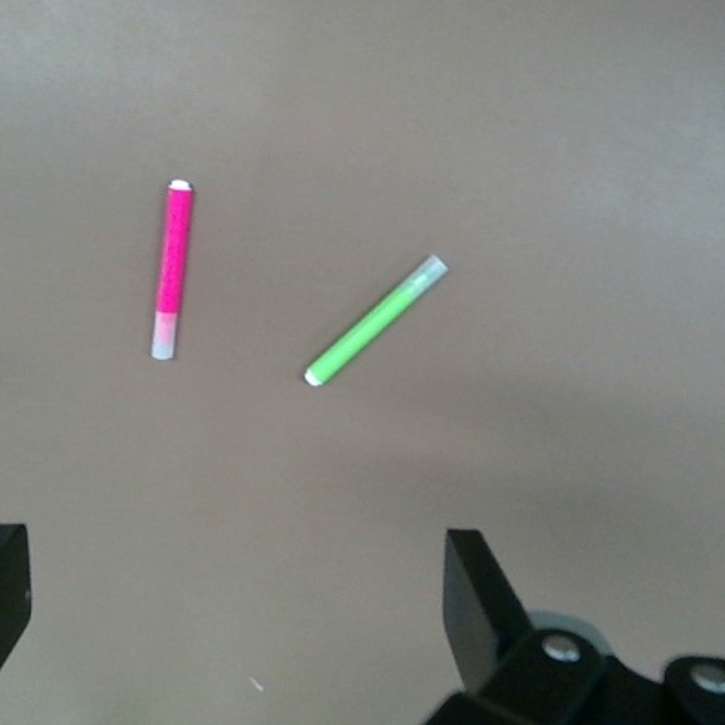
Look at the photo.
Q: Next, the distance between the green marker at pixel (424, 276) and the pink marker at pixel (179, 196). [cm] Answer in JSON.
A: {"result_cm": 18.7}
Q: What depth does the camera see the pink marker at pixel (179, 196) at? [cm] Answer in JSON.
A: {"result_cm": 51.1}
